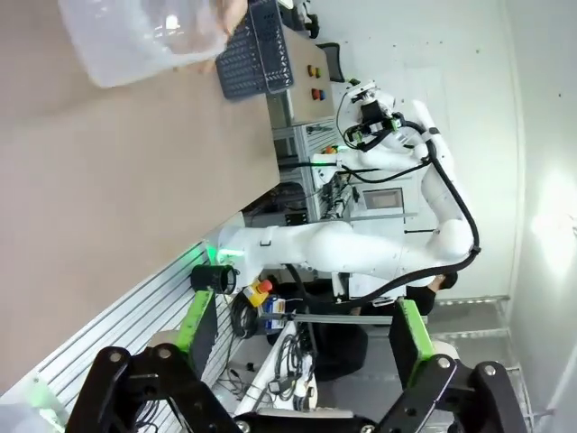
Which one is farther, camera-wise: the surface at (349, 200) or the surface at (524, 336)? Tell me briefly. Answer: The surface at (524, 336), I'd say.
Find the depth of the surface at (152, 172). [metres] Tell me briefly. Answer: About 0.56 meters.
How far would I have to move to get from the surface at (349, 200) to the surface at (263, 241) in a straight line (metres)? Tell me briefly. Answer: Estimated: 1.70 meters.
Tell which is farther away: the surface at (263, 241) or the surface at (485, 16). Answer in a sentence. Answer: The surface at (485, 16) is farther.
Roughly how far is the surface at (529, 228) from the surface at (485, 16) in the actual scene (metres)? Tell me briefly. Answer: Around 2.48 meters.
